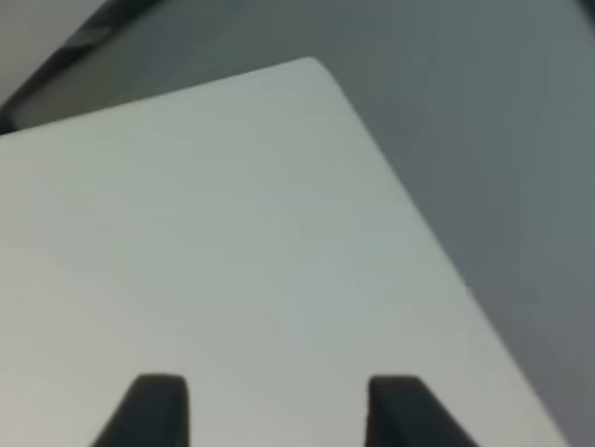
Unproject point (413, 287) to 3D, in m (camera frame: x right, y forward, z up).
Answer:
(0.078, 0.704, -0.043)

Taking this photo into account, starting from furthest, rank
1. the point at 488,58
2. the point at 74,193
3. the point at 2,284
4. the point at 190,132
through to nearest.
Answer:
the point at 488,58 > the point at 190,132 > the point at 74,193 > the point at 2,284

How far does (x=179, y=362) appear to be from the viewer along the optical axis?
0.412 m

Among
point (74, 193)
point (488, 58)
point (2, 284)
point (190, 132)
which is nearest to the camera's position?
point (2, 284)

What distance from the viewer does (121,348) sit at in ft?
1.260

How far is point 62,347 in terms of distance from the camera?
35.6cm

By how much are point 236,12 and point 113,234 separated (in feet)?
3.504

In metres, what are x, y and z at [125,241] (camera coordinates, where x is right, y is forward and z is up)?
(-0.071, 0.426, -0.007)

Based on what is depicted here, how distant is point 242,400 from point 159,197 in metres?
0.100

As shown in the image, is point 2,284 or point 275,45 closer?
point 2,284

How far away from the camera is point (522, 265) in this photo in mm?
1432

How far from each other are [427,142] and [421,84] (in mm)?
80

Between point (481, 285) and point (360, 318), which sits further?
point (481, 285)

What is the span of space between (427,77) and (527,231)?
9.77 inches

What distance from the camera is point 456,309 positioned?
2.486 feet

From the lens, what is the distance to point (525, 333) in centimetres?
144.9

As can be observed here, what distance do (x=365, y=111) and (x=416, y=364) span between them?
2.760 feet

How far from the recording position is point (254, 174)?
1.885 ft

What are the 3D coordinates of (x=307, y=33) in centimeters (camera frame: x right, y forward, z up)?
(1.5, 142.9, 26.5)

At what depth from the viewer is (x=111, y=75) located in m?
1.503

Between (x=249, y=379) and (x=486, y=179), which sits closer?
(x=249, y=379)

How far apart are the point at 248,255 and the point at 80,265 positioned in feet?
0.446

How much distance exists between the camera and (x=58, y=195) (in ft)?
1.319
